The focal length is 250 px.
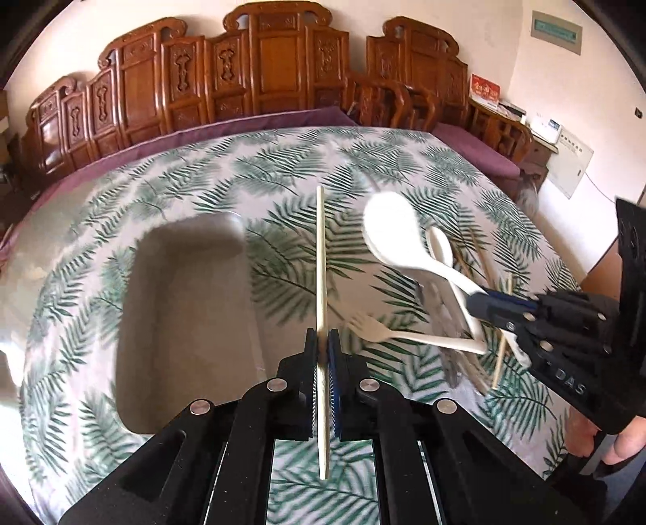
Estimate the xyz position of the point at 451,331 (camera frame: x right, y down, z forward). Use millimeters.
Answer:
(133, 58, 226)

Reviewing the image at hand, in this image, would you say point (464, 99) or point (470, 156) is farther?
point (464, 99)

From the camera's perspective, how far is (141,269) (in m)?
0.202

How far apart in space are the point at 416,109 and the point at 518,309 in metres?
0.923

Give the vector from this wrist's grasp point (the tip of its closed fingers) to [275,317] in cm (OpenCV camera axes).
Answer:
(-4.5, 0.5, 9.9)

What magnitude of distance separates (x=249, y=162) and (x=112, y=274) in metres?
0.309

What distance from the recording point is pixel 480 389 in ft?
0.616

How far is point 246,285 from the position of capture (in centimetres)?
24.8

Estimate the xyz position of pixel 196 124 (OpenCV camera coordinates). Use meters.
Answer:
(-0.605, -0.720, 0.917)

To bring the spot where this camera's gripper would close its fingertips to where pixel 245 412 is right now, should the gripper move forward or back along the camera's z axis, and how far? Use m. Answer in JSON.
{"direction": "back", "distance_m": 0.065}

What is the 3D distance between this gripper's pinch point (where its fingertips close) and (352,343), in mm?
95

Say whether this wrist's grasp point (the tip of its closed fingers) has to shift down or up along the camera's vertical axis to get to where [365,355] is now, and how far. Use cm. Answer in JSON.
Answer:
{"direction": "down", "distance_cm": 3.7}

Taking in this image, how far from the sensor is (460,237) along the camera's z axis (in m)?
0.321

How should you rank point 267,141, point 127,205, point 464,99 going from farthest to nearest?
point 464,99
point 267,141
point 127,205

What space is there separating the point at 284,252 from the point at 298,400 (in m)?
0.218

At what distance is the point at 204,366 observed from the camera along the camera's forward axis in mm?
192

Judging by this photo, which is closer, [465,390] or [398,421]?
[398,421]

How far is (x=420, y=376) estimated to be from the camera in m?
0.199

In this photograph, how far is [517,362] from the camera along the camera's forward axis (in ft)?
0.664

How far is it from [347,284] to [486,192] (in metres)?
0.412

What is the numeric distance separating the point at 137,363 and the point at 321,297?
0.171 m

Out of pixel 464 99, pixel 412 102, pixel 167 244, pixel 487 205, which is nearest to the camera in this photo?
pixel 167 244

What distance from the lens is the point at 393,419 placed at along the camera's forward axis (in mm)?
62

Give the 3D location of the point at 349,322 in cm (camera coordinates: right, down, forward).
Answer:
(2.6, 4.5, 23.1)

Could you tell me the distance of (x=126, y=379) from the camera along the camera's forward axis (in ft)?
0.448

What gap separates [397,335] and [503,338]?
5.32 inches

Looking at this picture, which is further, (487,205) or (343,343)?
(487,205)
